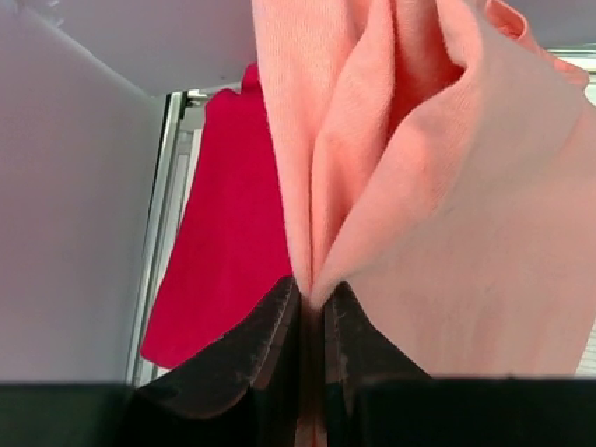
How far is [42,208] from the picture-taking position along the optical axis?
0.394 metres

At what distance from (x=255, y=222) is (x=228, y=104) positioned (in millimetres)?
85

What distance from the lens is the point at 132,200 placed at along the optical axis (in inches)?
18.66

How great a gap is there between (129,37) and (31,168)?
0.366ft

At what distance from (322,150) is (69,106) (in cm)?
31.9

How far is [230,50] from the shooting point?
39.2cm

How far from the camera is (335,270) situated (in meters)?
0.134

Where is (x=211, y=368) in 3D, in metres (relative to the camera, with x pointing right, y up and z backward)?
(-0.013, -0.022, -0.086)

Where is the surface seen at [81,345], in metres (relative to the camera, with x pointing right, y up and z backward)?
(-0.170, -0.096, -0.440)

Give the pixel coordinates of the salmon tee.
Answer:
[453,190]

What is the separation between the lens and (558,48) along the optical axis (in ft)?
1.117

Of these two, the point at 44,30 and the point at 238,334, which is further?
the point at 44,30

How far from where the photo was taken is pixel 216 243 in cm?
38.5

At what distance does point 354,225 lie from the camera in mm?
140

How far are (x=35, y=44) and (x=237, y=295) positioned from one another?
0.703 feet

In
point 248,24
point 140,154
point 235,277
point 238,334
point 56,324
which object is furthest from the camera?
point 140,154

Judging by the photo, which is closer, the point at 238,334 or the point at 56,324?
the point at 238,334

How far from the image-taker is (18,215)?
377 mm
